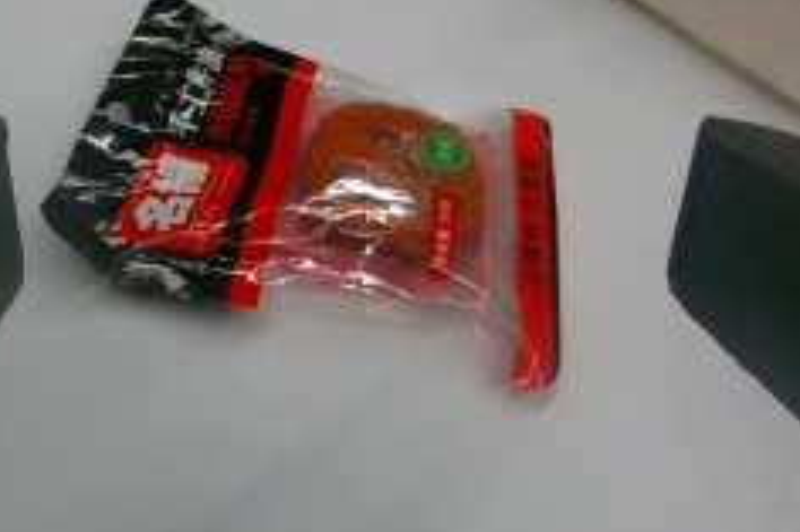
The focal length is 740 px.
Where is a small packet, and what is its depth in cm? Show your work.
Location: (259, 174)
Opposite edges: (90, 121), (556, 275)
Size in pixels = sqrt((556 - 90)^2 + (275 - 121)^2) = 491 px
True size: about 15.4 cm
Distance from the camera = focal length * true size / size in pixels = 740 * 15.4 / 491 = 23.2 cm
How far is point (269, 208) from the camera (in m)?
0.223
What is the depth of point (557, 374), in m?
0.209
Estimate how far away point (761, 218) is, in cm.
7.7
